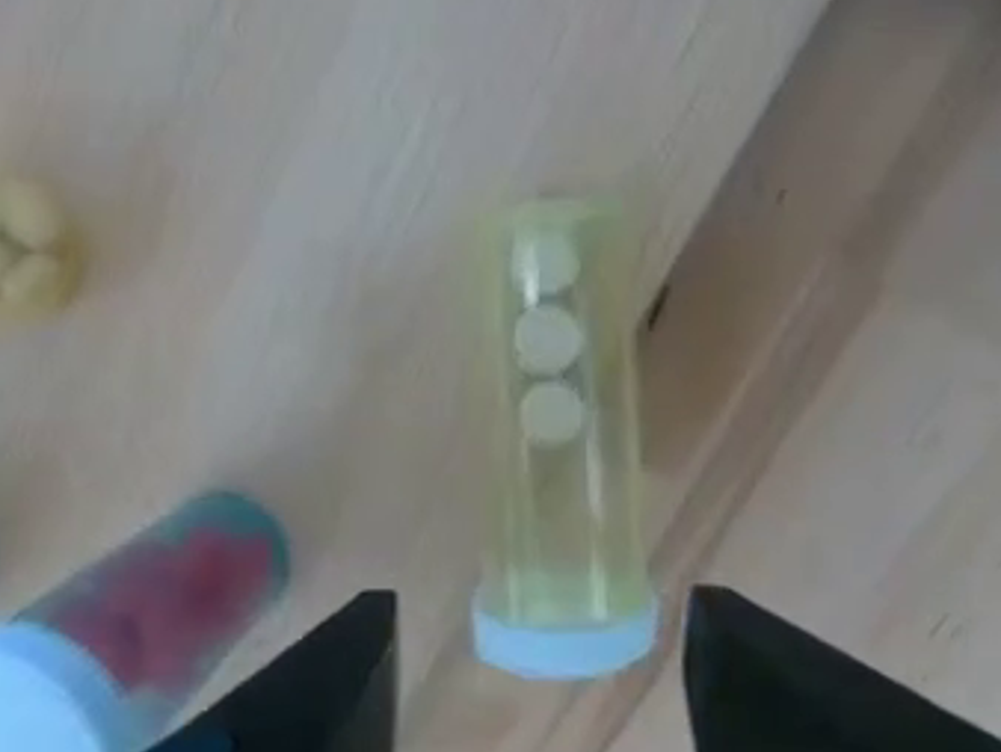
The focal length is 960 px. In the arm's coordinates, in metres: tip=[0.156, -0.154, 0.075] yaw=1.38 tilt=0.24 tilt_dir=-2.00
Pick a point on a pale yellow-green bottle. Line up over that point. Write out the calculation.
Pale yellow-green bottle: pixel (561, 433)
Where the gripper would land: (580, 519)
Offset right in the image ~ -0.004 m
Offset up in the image ~ 0.011 m
Image right, in the arm's axes = (cos(yaw), sin(yaw)) = (cos(1.38), sin(1.38)) = (0.190, 0.982)
Image up, in the arm's axes = (-sin(yaw), cos(yaw)) = (-0.982, 0.190)
Move = offset right * image right + offset up * image up = -0.004 * (0.190, 0.982) + 0.011 * (-0.982, 0.190) = (-0.012, -0.002) m
Target = tip + move = (0.156, -0.154) + (-0.012, -0.002) = (0.144, -0.156) m
Length of the move = sqrt((-0.012)**2 + (-0.002)**2) = 0.012 m
Lined up to begin with (within 0.02 m)? 0.012 < 0.02, so yes
